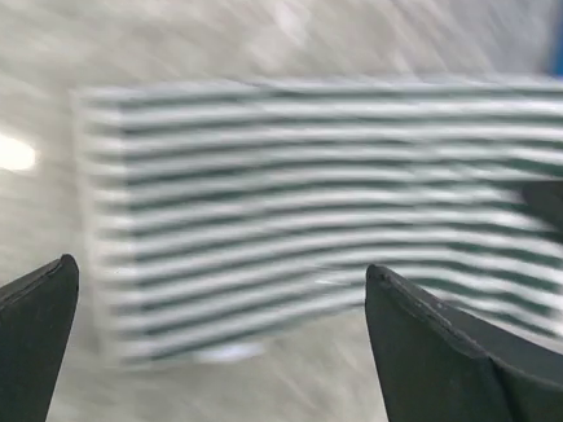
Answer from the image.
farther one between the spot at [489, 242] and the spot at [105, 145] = the spot at [489, 242]
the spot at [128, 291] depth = 33.4cm
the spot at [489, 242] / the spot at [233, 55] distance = 23.8cm
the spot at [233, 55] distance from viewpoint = 37.2cm
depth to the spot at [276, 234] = 37.9cm
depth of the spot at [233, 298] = 36.6cm
